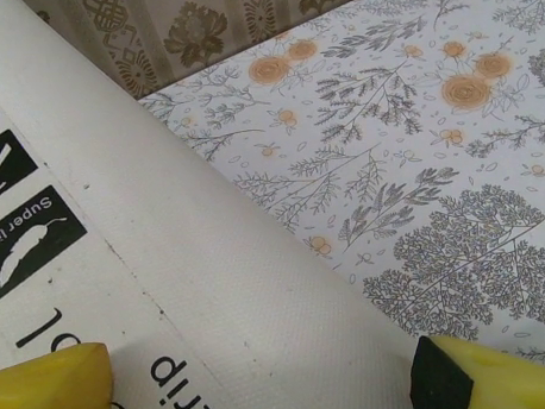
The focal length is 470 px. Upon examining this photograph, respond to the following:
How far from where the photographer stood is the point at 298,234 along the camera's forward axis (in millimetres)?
352

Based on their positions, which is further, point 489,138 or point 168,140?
point 489,138

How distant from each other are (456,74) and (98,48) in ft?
1.076

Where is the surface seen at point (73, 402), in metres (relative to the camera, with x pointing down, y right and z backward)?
(0.032, -0.033, -0.075)

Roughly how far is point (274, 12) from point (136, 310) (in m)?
0.447

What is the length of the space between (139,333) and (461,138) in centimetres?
34.3

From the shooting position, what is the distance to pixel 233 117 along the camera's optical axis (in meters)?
0.426

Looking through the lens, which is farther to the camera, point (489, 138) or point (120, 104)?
point (489, 138)

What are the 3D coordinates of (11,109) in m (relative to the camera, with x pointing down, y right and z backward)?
(-0.028, -0.078, -0.135)

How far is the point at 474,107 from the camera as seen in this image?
15.50 inches

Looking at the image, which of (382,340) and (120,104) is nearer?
(382,340)

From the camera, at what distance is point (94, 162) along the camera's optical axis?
0.400ft

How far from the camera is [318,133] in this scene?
40.1cm

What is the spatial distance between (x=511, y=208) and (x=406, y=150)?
0.089m

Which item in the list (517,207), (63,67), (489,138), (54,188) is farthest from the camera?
(489,138)

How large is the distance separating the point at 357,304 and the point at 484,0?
46.5cm

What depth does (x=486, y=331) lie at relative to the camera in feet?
0.975

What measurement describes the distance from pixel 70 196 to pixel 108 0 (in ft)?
1.120

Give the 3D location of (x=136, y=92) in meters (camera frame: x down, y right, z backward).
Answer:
(-0.117, -0.142, -0.476)

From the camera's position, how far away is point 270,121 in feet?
1.366

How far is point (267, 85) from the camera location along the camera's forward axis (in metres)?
0.442

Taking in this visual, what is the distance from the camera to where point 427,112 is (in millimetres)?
398

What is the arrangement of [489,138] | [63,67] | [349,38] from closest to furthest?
[63,67], [489,138], [349,38]
